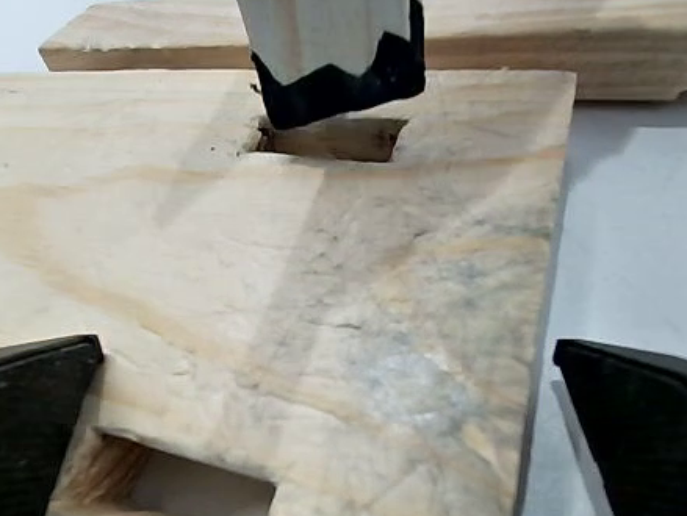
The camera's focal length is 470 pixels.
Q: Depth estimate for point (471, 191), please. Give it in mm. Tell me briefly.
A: The picture puts point (471, 191) at a depth of 106 millimetres.
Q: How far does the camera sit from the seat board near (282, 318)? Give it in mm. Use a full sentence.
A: The camera is separated from the seat board near (282, 318) by 87 millimetres.
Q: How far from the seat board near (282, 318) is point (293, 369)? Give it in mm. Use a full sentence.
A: A string stretched from point (293, 369) to the seat board near (282, 318) would measure 11 millimetres.
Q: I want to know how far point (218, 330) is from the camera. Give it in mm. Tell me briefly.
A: Point (218, 330) has a depth from the camera of 88 millimetres.
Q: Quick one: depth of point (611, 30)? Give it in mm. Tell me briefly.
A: Point (611, 30) sits 135 millimetres from the camera.
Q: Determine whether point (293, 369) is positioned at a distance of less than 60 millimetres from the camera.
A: no
